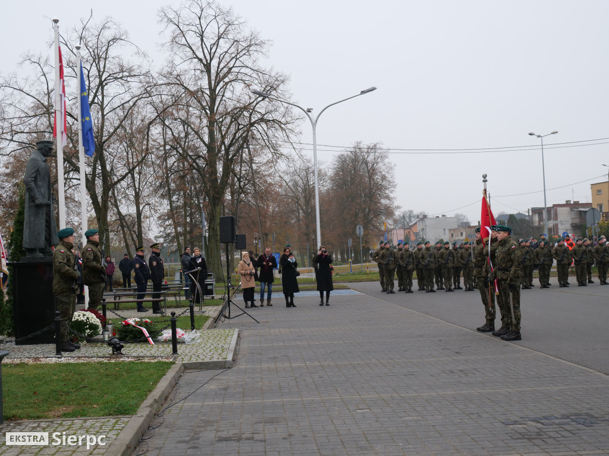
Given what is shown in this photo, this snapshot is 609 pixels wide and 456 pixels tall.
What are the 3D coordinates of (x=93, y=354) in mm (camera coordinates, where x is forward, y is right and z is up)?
(10125, -3537, -2124)

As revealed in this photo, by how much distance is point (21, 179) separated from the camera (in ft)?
101

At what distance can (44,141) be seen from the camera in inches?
460

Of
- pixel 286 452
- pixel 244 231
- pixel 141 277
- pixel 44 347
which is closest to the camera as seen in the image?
pixel 286 452

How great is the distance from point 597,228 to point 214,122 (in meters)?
36.0

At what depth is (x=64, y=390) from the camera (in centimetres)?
716

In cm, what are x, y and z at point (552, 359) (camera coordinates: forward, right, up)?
(910, 373, -198)

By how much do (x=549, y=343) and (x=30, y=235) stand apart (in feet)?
31.8

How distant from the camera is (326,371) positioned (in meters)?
8.73

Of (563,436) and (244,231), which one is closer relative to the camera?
(563,436)

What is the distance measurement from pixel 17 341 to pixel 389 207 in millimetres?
56108

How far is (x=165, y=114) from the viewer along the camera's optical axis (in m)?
31.1

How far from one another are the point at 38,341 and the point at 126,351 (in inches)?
85.0

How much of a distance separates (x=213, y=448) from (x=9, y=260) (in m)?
10.1

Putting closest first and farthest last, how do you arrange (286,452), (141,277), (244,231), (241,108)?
(286,452) < (141,277) < (241,108) < (244,231)

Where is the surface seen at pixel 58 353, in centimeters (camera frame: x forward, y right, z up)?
(984, -400, -204)

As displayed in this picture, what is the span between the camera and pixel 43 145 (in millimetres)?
11617

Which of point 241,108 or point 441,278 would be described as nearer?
point 441,278

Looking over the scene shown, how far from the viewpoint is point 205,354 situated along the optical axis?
1009cm

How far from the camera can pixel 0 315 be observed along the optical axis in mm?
12352

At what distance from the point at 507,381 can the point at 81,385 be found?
17.5ft

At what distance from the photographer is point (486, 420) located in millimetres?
5918

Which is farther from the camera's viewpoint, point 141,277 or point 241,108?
point 241,108
